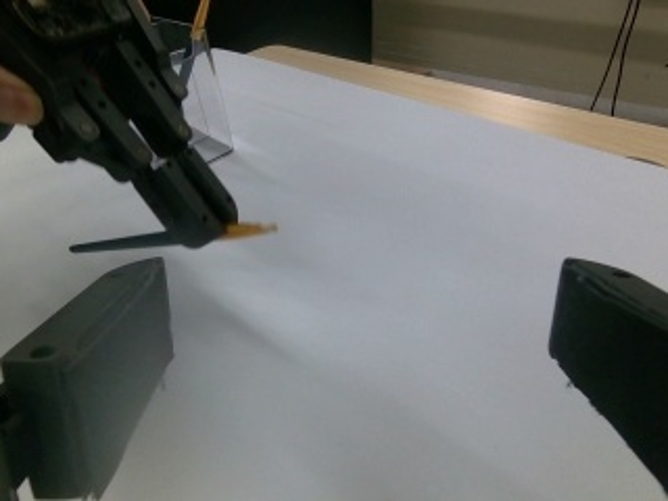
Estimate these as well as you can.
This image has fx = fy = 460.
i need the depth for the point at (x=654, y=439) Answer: about 0.068 meters
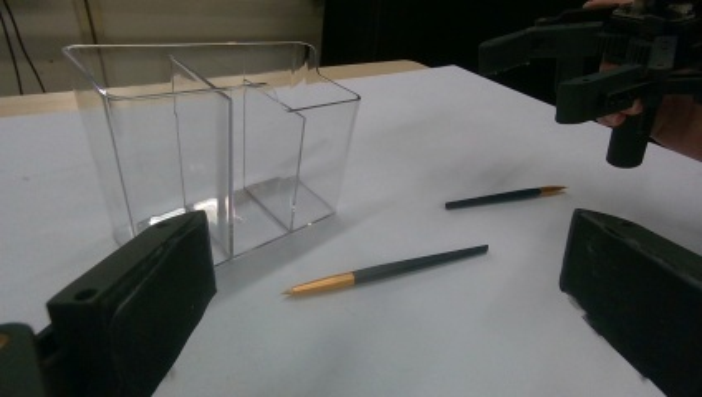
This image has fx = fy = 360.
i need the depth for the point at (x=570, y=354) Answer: about 0.199 meters
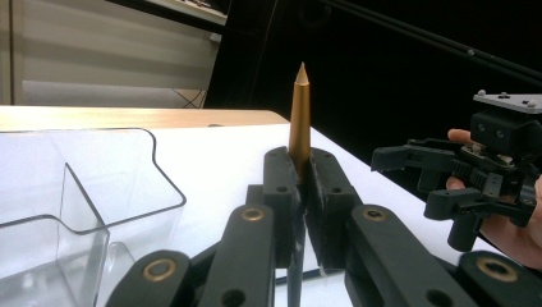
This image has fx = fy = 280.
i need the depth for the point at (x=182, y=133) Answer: about 0.406 meters
